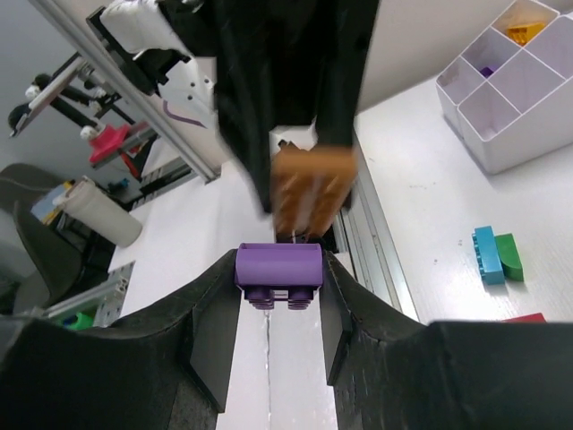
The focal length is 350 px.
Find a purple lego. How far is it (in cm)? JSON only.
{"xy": [273, 272], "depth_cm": 12.4}
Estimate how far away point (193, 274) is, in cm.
69.4
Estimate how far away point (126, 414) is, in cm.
5.5
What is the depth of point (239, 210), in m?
0.75
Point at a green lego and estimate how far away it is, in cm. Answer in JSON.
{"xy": [508, 253], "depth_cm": 39.9}
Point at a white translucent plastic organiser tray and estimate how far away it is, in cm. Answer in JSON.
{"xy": [512, 116], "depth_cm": 45.5}
